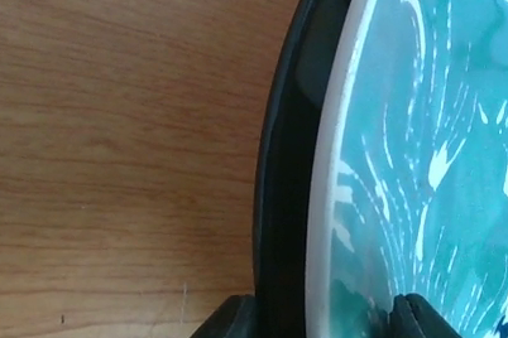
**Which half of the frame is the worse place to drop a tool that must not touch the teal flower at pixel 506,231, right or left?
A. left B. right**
B

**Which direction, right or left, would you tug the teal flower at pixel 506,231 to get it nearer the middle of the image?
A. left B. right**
A

